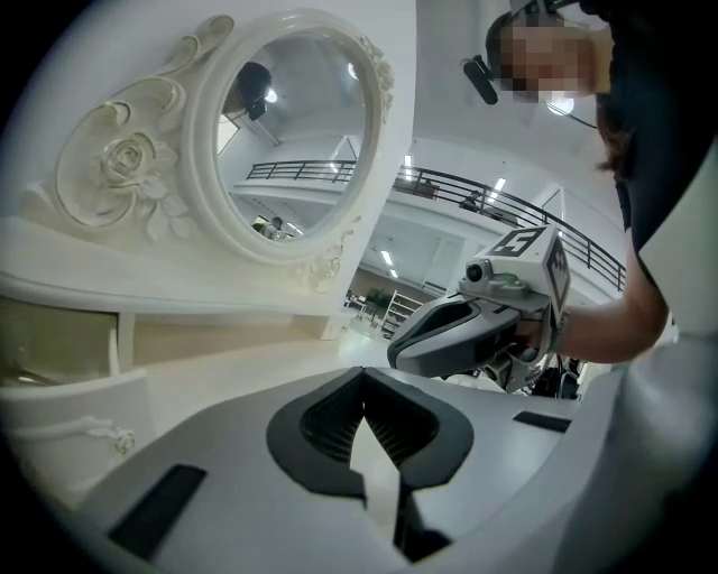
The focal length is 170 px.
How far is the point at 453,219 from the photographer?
8.356ft

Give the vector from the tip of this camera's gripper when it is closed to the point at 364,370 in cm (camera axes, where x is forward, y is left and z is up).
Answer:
(-0.8, 0.6, -0.2)

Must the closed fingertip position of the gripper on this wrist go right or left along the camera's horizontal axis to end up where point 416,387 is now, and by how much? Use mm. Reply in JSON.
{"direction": "right", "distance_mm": 20}

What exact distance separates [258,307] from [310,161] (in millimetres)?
5401

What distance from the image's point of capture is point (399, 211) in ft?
9.445

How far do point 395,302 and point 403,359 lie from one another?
565.0 cm

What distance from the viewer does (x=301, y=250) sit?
39.7 centimetres

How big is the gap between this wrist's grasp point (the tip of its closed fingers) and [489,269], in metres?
0.142

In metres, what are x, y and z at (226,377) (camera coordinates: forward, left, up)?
(0.162, 0.166, -0.114)

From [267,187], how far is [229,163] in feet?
4.956

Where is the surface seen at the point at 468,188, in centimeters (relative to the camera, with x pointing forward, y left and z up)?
(278.4, -214.2, 192.8)

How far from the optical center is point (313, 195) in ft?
12.200

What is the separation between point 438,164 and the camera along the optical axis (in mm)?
3277

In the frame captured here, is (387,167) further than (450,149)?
No

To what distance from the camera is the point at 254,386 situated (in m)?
0.174

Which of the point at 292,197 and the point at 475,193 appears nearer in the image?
the point at 475,193

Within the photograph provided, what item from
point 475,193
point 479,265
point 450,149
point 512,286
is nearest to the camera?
point 512,286

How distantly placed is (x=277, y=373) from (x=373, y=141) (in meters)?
0.703

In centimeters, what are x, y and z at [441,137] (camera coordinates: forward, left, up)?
(301.7, -190.0, 350.2)

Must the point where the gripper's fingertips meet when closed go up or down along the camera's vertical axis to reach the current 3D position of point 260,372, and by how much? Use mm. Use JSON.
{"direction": "down", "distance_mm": 73}

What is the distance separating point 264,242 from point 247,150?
644.0cm

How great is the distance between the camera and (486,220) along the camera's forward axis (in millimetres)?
2311

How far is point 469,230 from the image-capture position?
8.010 feet

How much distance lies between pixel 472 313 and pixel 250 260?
34.7 cm

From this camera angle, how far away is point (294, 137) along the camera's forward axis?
13.644 ft

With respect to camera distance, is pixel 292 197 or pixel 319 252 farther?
pixel 292 197

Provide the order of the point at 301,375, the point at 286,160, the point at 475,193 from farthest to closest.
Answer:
the point at 286,160
the point at 475,193
the point at 301,375
